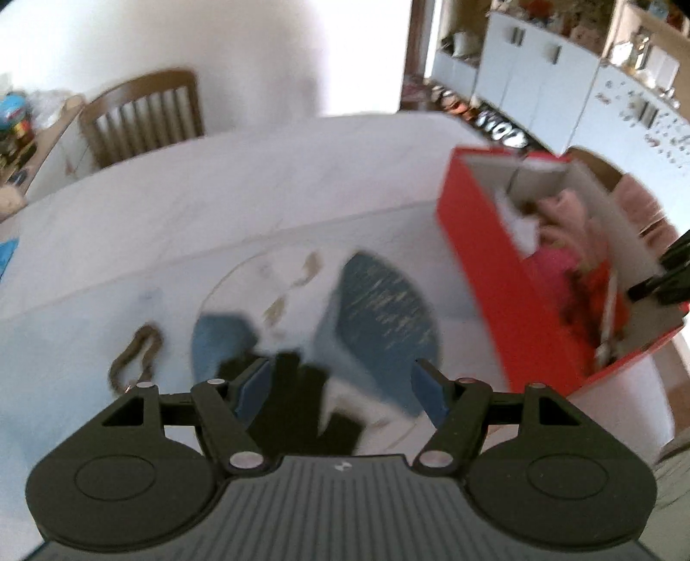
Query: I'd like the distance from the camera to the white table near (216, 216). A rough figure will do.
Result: Looks like 16 in.
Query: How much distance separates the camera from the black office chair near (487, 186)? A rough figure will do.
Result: No black office chair in view, so I can't say.
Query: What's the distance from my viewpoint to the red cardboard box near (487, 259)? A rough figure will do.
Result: Roughly 12 in from the viewpoint.
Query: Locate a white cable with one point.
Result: I don't see a white cable.
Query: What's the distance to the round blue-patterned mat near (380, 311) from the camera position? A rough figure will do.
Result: It's 13 in away.
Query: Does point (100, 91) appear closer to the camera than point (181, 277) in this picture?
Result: No
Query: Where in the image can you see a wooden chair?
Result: (142, 117)
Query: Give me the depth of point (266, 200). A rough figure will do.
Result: Maybe 16 in.
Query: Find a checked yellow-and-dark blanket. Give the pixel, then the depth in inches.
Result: I don't see any checked yellow-and-dark blanket in this image.
